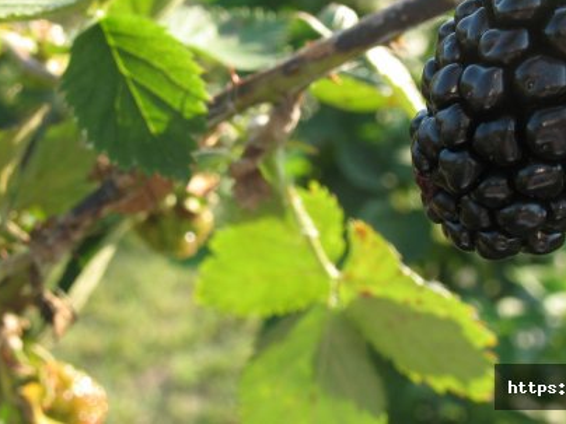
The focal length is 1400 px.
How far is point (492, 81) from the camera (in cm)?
12.6
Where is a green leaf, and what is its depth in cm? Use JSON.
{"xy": [415, 319], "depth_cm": 17.0}
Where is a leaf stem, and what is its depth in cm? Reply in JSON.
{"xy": [314, 242], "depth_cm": 17.1}
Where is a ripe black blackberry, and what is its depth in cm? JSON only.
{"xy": [526, 115], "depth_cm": 12.7}
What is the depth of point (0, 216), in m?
0.17
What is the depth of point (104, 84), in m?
0.15
